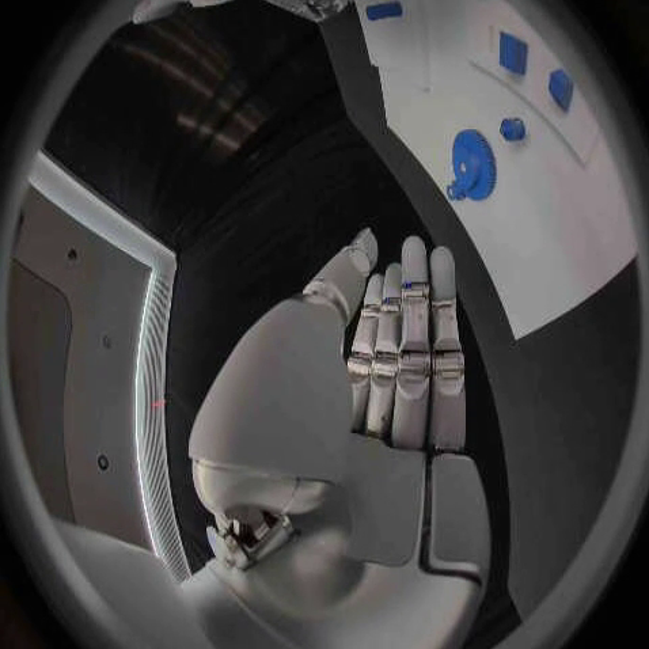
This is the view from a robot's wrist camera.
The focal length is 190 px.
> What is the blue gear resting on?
The blue gear is on a white surface.
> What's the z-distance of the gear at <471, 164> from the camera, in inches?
4.7 inches.
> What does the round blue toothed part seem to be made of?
Blue plastic
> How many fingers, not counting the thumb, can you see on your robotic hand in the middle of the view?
There are four fingers besides the thumb.
